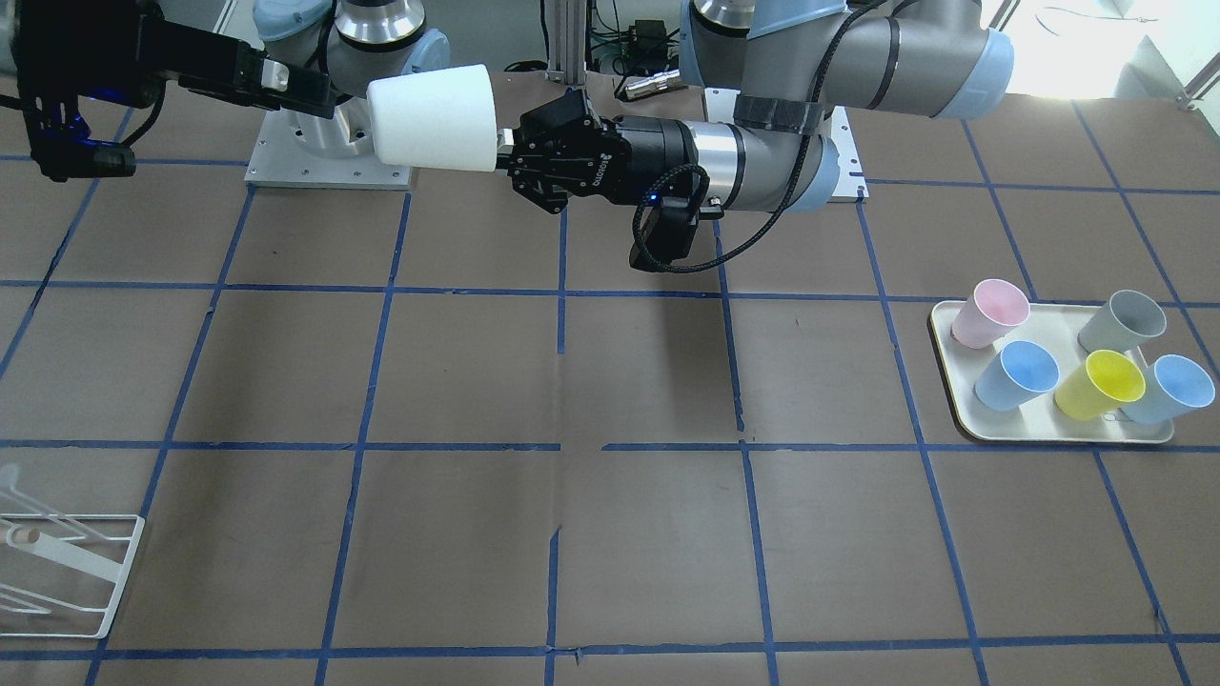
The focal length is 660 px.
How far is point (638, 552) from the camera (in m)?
0.79
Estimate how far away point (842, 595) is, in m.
0.78
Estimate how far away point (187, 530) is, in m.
0.78
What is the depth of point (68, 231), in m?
0.98
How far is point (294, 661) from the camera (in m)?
0.71
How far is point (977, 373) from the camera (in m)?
0.93
